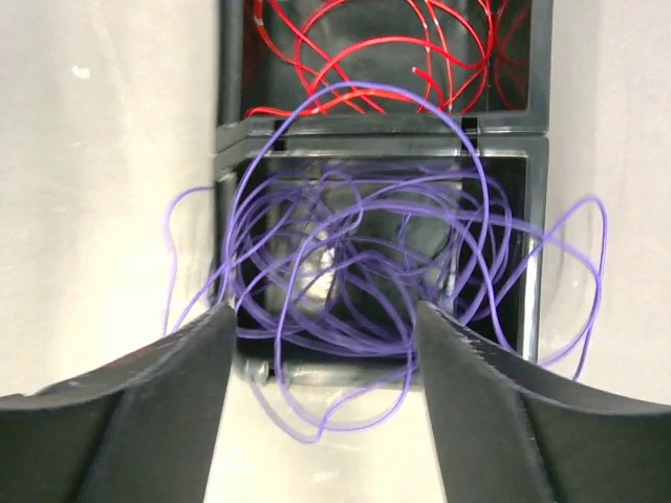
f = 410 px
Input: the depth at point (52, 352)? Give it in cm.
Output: 30.8 centimetres.
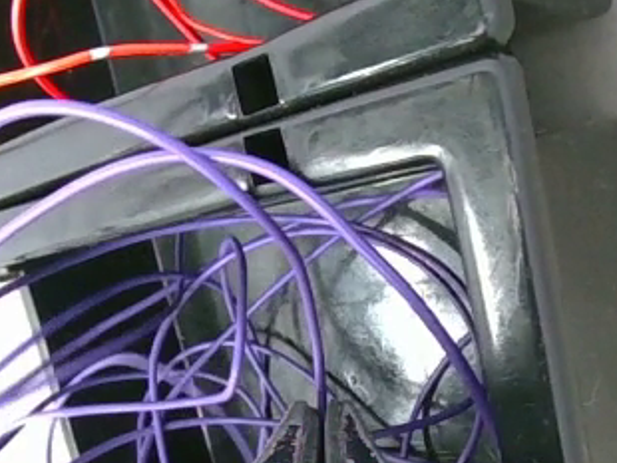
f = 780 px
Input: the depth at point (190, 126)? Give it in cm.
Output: 11.4 centimetres.
